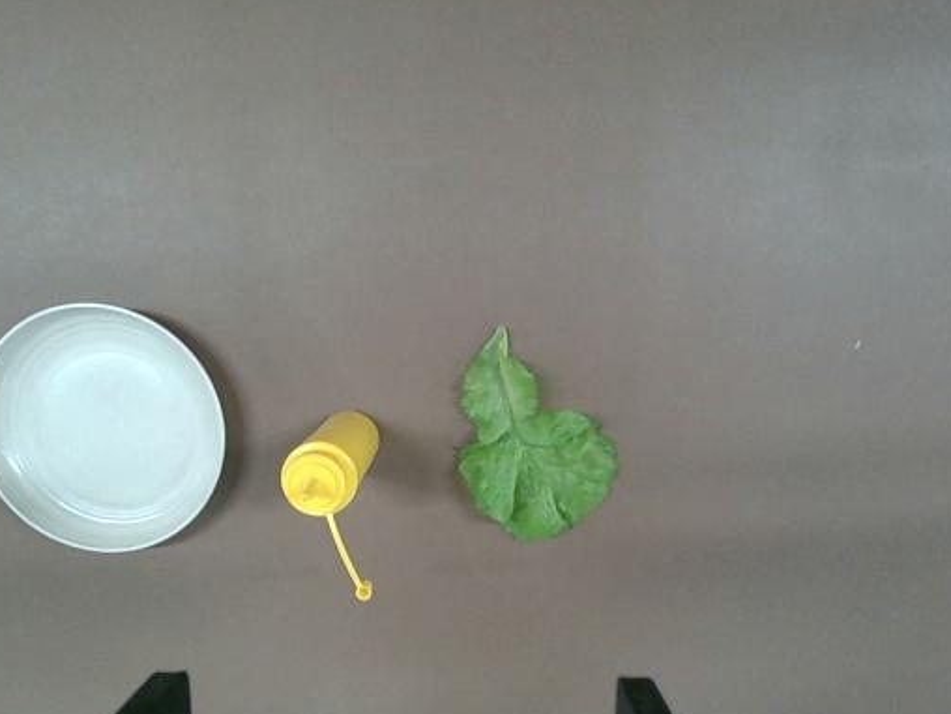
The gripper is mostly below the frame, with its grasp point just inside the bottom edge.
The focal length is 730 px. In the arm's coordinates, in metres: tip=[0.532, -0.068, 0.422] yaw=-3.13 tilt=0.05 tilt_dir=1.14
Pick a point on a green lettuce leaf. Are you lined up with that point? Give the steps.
Green lettuce leaf: pixel (538, 469)
Where the gripper would land: (450, 420)
Offset right in the picture ≈ 0.070 m
Offset up in the picture ≈ -0.038 m
Picture right, in the arm's axes = (cos(yaw), sin(yaw)) = (cos(-3.13), sin(-3.13)) = (-1.000, -0.012)
Picture up, in the arm's axes = (-sin(yaw), cos(yaw)) = (0.012, -1.000)
Move = offset right · picture right + offset up · picture up = 0.070 · (-1.000, -0.012) + (-0.038) · (0.012, -1.000) = (-0.070, 0.037) m
New position = tip + move = (0.532, -0.068) + (-0.070, 0.037) = (0.462, -0.031) m
Distance to move = √((-0.070)² + 0.037²) = 0.079 m
Lined up (within 0.02 m)? 0.079 ≥ 0.02, so no
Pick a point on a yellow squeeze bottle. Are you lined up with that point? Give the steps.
Yellow squeeze bottle: pixel (326, 469)
Where the gripper would land: (450, 420)
Offset right in the picture ≈ -0.071 m
Offset up in the picture ≈ -0.006 m
Picture right, in the arm's axes = (cos(yaw), sin(yaw)) = (cos(-3.13), sin(-3.13)) = (-1.000, -0.012)
Picture up, in the arm's axes = (-sin(yaw), cos(yaw)) = (0.012, -1.000)
Move = offset right · picture right + offset up · picture up = -0.071 · (-1.000, -0.012) + (-0.006) · (0.012, -1.000) = (0.071, 0.007) m
New position = tip + move = (0.532, -0.068) + (0.071, 0.007) = (0.603, -0.061) m
Distance to move = √(0.071² + 0.007²) = 0.071 m
Lined up (within 0.02 m)? 0.071 ≥ 0.02, so no
